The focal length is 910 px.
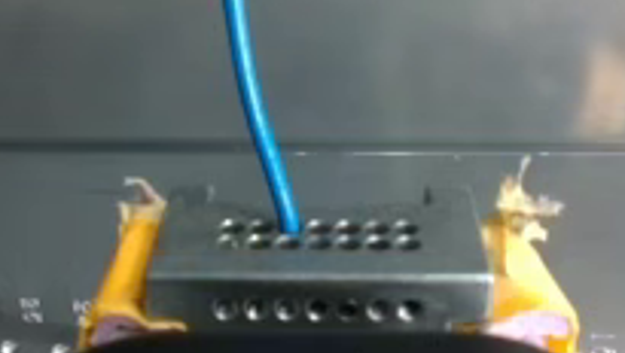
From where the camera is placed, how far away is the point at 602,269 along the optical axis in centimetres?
23.3

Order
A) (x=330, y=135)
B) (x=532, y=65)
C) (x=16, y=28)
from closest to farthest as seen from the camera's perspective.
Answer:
(x=532, y=65) < (x=330, y=135) < (x=16, y=28)

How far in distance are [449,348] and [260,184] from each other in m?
0.178

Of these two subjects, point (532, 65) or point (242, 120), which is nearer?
point (532, 65)

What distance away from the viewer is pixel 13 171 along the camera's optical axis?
287 millimetres

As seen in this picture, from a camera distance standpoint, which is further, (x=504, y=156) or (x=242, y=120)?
(x=242, y=120)

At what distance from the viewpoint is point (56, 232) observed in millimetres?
288

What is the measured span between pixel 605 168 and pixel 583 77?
24 mm

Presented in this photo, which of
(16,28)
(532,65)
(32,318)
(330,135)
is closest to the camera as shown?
(532,65)

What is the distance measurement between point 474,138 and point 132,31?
10.1 centimetres

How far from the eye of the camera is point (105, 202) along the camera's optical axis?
0.914ft

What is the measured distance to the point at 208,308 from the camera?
113 mm

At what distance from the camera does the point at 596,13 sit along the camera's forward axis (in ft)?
0.715

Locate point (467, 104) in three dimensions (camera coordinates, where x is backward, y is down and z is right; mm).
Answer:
(-234, -18, 40)

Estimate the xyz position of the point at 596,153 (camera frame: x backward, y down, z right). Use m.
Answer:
(-0.226, -0.006, 0.070)

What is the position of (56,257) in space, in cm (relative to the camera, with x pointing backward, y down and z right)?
(-29.0, 2.6, -8.1)

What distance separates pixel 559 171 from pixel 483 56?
3.5 centimetres

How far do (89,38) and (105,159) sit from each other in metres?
0.036

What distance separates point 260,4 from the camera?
0.245 m

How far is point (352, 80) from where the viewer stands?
0.795ft

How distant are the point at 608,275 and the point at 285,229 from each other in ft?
0.457

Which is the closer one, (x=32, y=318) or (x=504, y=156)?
(x=504, y=156)

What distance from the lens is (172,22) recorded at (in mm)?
255
